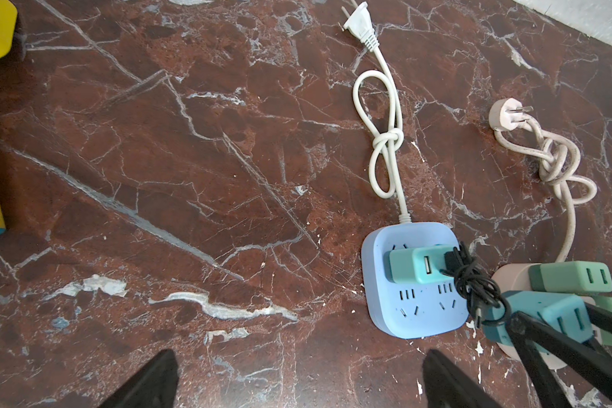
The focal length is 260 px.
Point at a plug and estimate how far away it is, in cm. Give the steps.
Location: (358, 24)
Opposite edges: (343, 28), (371, 20)
Size in pixels = sqrt((371 - 343)**2 + (28 - 20)**2) = 29 px
Real size ~ 3.3 cm
Distance from the camera = focal length * real size / size in pixels = 260 * 3.3 / 29 = 29.6 cm
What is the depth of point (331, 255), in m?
0.26
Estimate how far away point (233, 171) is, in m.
0.25
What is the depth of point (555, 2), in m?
0.43
